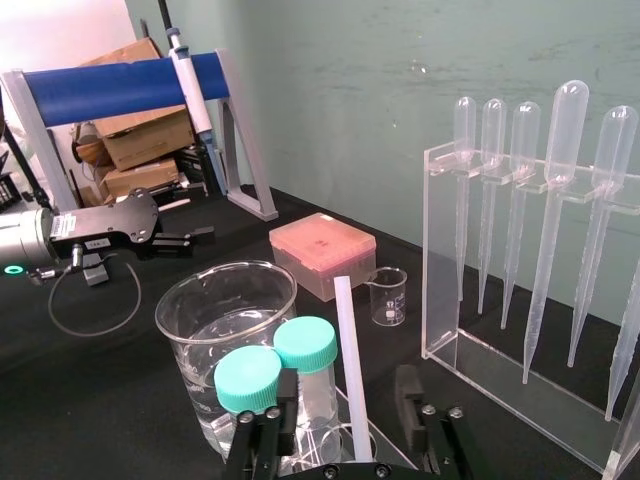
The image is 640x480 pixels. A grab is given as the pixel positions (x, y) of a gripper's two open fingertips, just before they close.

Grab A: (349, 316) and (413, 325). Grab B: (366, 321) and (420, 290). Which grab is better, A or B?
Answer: B

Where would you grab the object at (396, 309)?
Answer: [[359, 301], [417, 300]]

